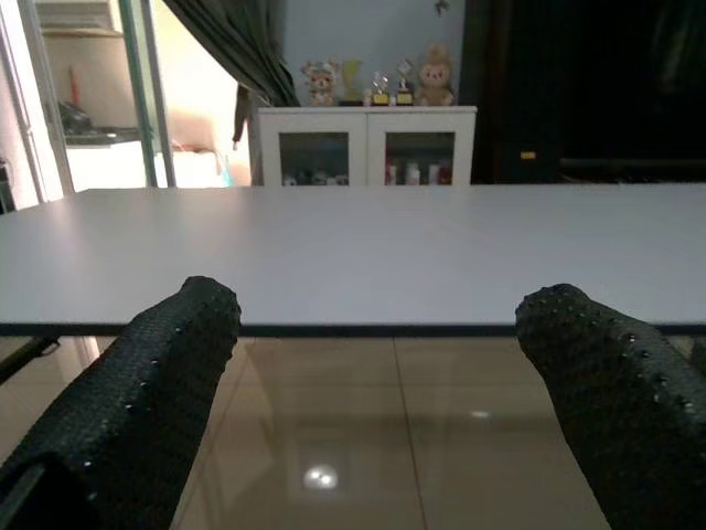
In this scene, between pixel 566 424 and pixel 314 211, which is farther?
pixel 314 211

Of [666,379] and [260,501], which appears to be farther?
[260,501]

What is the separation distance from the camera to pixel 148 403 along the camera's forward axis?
2.48 inches

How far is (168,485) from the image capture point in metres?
0.069

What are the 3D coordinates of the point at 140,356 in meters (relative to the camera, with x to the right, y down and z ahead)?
(-0.032, 0.014, 0.067)

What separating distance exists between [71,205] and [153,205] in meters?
0.168

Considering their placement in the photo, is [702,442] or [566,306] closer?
[702,442]

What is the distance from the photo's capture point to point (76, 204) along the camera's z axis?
2.916 ft

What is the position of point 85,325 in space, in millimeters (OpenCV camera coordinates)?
(-256, 63, 427)

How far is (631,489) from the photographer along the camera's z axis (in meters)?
0.068

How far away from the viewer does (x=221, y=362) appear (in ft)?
0.307

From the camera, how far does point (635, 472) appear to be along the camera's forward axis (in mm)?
67

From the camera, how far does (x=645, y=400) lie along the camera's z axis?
6.6 cm

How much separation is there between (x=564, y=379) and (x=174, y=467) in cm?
7.2

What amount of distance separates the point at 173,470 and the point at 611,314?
8.0 centimetres

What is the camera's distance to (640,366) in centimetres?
6.9

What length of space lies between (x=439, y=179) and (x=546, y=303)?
1306 mm
